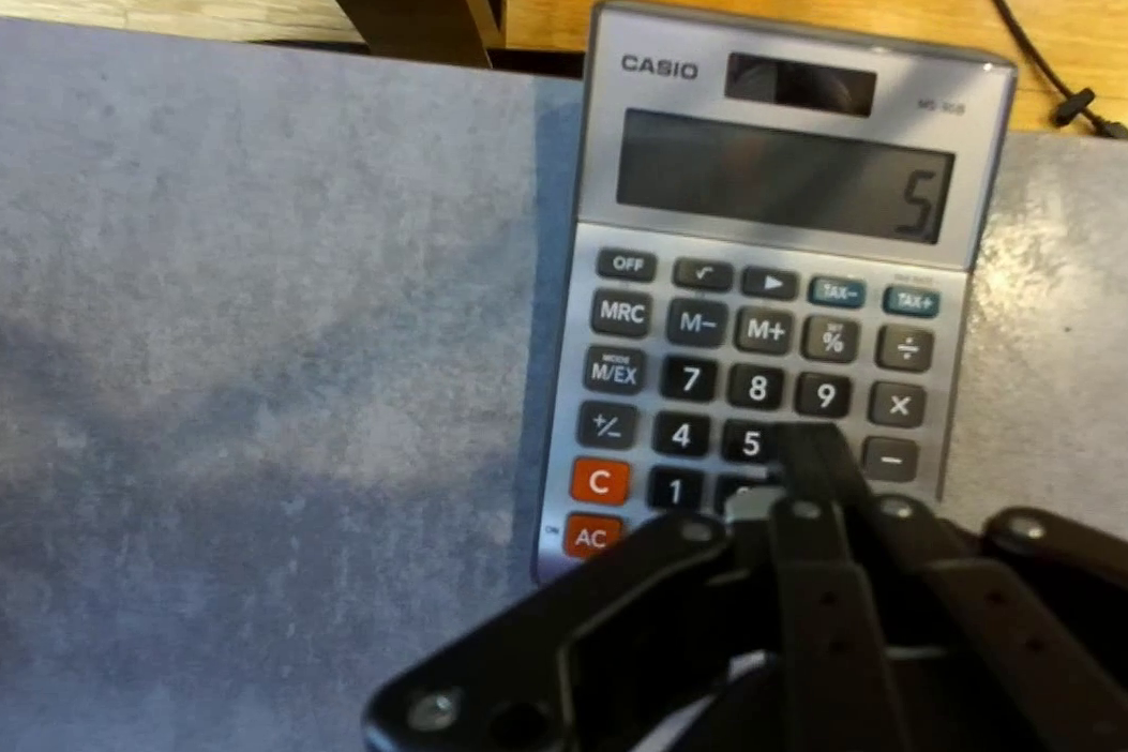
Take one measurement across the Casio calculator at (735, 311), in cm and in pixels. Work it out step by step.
Physical span ≈ 10.0 cm
Edges: (569, 288), (961, 343)
Apparent span = sqrt((961 - 569)^2 + (343 - 288)^2) = 396 px
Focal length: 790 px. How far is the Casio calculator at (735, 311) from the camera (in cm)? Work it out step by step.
Distance = focal length * physical span / apparent span = 790 * 10.0 / 396 = 19.9 cm
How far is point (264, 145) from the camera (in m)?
0.207
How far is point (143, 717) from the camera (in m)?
0.205
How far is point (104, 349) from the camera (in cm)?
20.4
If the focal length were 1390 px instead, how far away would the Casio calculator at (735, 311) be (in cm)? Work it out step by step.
Distance = focal length * physical span / apparent span = 1390 * 10.0 / 396 = 35.1 cm
